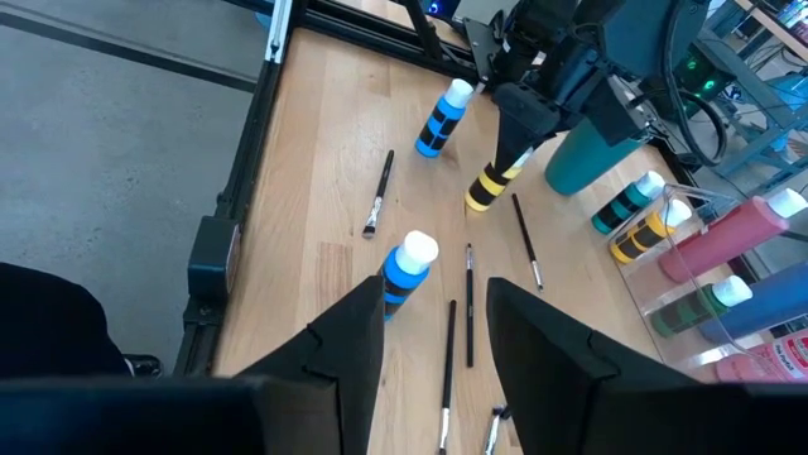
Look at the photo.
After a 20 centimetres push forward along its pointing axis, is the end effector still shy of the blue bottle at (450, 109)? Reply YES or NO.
YES

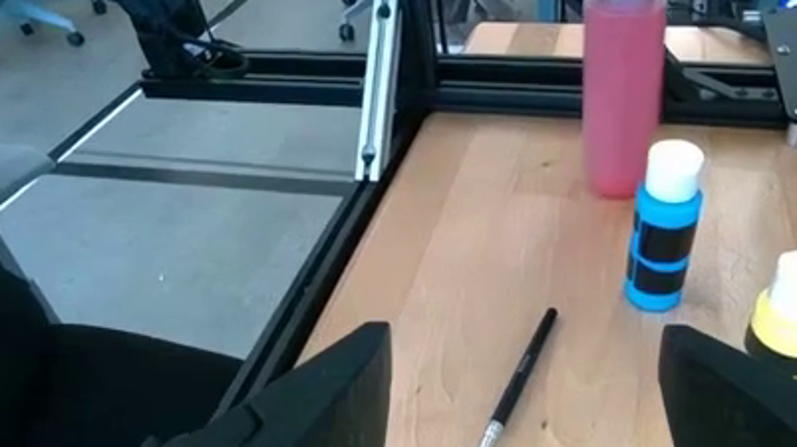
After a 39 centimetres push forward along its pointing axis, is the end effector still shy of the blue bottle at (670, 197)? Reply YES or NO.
NO

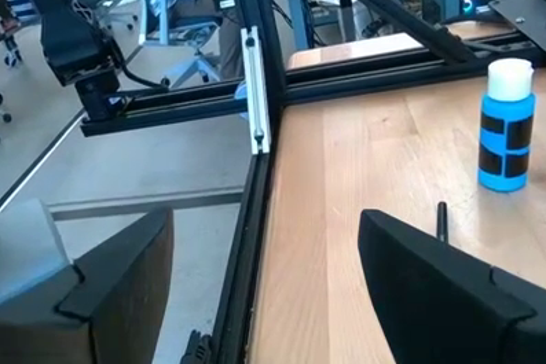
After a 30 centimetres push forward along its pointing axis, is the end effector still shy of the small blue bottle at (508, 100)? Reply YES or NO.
NO

